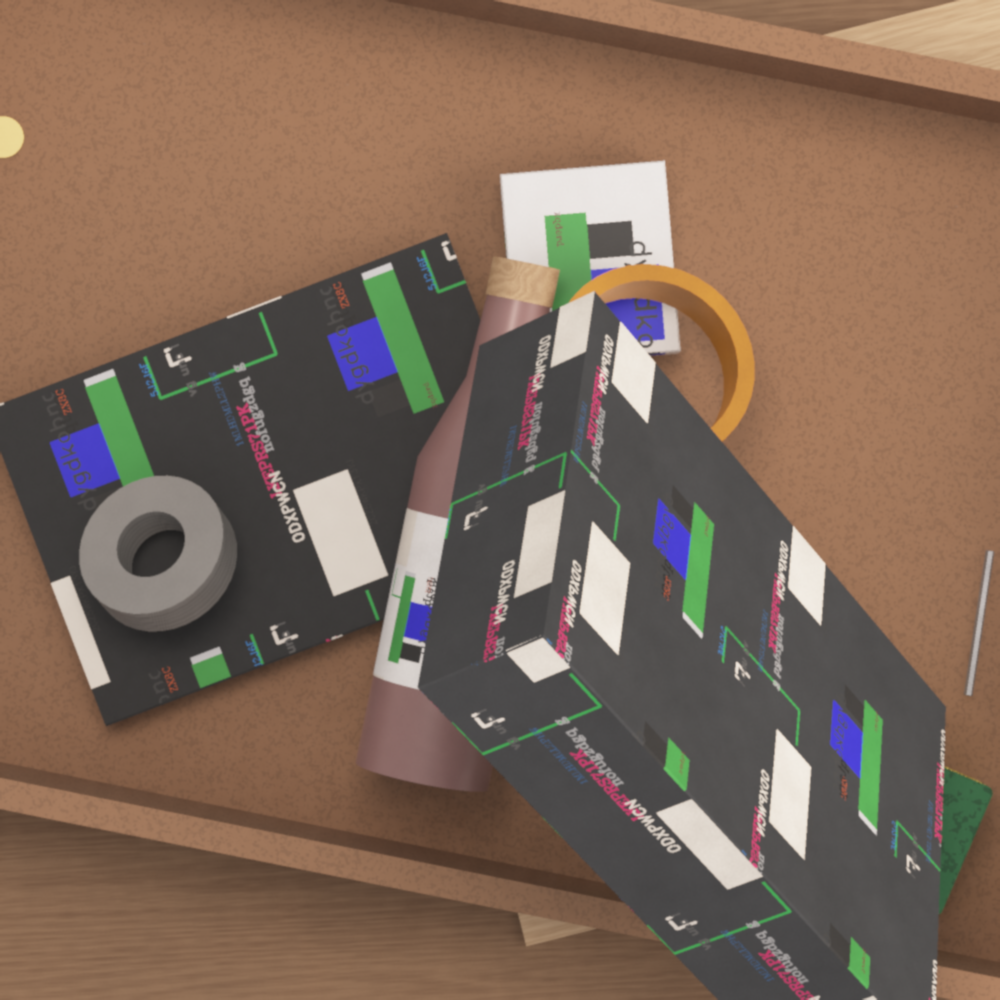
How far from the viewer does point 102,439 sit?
1636mm

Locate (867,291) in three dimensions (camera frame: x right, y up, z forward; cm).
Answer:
(16.7, 9.5, 165.3)

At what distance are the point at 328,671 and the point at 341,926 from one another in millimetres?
117

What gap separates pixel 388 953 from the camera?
165.8cm

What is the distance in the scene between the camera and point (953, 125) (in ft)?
5.423

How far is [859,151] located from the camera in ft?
5.423

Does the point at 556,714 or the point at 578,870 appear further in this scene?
the point at 578,870

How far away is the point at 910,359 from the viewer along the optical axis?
5.422 feet

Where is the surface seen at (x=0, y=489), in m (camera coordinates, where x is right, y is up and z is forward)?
(-0.227, 0.005, 1.653)

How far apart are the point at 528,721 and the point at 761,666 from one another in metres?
0.144

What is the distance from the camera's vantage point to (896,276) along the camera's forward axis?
1653 mm

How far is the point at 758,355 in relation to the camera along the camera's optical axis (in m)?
1.653

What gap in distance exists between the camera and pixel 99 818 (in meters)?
1.580

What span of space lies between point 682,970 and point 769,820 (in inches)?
10.69

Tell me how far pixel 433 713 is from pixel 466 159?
0.850ft

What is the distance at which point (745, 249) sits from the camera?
5.423ft

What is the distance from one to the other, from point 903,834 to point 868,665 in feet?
0.252

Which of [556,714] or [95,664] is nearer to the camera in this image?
[556,714]

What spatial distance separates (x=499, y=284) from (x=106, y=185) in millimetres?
196

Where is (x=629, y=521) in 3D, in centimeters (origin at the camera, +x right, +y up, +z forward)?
(5.0, -0.8, 139.8)

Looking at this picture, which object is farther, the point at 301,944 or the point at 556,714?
the point at 301,944
